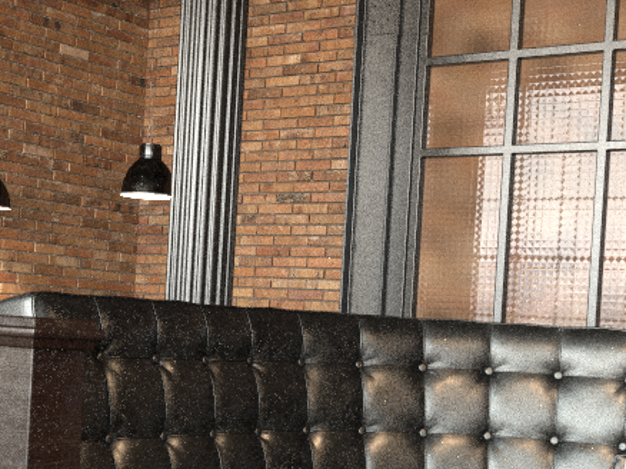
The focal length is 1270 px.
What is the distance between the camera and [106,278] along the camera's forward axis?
9.09 m

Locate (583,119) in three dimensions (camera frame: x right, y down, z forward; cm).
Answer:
(83, -35, 398)

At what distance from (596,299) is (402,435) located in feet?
3.00

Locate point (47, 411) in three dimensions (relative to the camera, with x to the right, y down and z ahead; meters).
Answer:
(-0.50, 0.33, 2.34)

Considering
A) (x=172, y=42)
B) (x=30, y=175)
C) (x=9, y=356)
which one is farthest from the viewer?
(x=172, y=42)

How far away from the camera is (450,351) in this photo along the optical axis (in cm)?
338

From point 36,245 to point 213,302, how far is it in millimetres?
5088

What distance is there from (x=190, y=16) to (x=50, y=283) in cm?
519

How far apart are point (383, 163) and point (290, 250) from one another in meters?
4.27

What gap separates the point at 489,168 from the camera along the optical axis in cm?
414

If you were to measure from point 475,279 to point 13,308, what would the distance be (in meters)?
1.94

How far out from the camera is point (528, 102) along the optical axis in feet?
13.4

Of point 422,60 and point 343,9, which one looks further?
point 343,9

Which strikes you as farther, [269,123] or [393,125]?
[269,123]

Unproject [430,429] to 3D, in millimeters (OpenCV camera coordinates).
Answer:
(312, 515, 3333)

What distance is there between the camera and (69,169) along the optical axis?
8.78 metres

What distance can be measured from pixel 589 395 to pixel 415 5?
5.20ft

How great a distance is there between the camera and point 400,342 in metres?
3.35

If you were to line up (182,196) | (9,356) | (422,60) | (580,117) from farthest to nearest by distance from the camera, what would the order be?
(422,60), (580,117), (182,196), (9,356)

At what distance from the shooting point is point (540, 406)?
3.35 metres

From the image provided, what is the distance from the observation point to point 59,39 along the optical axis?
872cm

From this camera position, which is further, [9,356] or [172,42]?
[172,42]

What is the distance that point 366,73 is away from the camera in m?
4.42
